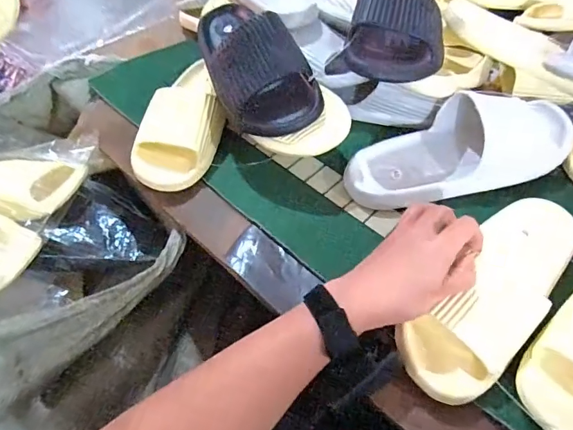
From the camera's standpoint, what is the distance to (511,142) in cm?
45.3

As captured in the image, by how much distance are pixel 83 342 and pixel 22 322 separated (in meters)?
0.060

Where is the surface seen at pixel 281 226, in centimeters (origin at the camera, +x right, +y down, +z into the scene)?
(-0.5, 1.3, 48.0)

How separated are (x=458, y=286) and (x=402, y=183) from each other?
0.170 m

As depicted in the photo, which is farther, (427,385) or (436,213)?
(436,213)

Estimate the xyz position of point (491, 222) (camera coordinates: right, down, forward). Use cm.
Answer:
(22.1, 0.8, 45.2)

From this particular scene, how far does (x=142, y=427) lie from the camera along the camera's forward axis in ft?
1.027

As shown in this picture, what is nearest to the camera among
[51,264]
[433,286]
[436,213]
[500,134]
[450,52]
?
[433,286]

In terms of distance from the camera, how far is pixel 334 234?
1.553 ft

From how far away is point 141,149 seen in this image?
20.97 inches

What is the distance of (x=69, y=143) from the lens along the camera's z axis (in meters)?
0.554

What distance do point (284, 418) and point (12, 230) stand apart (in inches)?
14.15

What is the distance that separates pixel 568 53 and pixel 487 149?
0.706 feet

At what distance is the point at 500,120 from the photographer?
1.510ft

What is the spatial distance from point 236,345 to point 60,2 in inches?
37.09

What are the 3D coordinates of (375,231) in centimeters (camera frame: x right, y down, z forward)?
(10.0, 1.8, 47.4)

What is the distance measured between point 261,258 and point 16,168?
0.374 metres

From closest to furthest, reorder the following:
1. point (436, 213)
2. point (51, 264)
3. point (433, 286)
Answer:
point (433, 286), point (436, 213), point (51, 264)

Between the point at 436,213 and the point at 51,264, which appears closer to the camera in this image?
the point at 436,213

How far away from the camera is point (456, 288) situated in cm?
35.6

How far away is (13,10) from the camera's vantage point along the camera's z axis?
67.0cm

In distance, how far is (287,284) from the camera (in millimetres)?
444

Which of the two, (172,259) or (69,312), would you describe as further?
(172,259)
